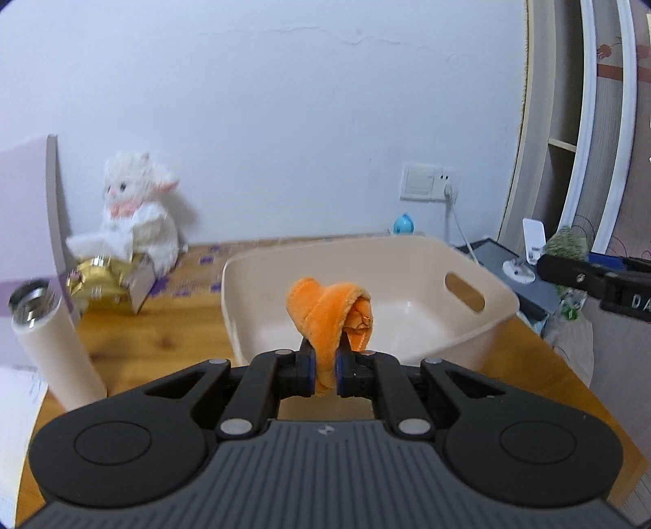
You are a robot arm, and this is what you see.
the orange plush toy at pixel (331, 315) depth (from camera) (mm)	122
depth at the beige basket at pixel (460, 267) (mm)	378
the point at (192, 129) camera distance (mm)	503
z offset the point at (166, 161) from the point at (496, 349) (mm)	136
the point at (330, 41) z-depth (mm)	485
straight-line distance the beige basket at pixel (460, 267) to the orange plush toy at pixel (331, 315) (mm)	311
